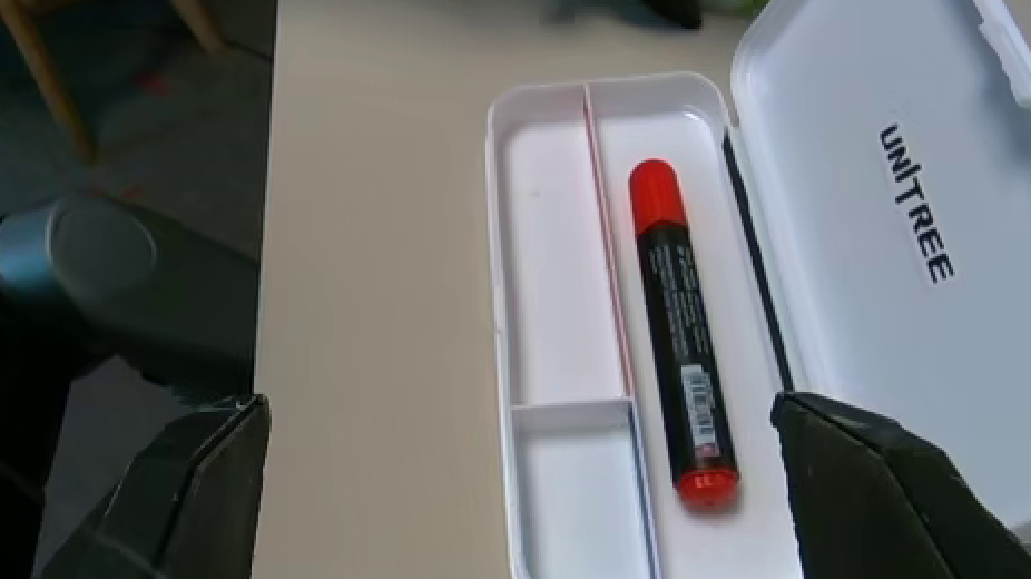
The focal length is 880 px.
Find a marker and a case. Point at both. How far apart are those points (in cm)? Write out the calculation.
Marker: at (698, 430), depth: about 24.6 cm
Case: at (916, 254), depth: about 23.0 cm
Offset across the image: about 7.2 cm
Depth offset = 24.6 - 23.0 = 1.6 cm
Distance = sqrt(offset across the image^2 + depth offset^2) = sqrt(7.2^2 + 1.6^2) = 7.4 cm
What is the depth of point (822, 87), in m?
0.275
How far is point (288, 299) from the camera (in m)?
0.300
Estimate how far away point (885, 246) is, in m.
0.241
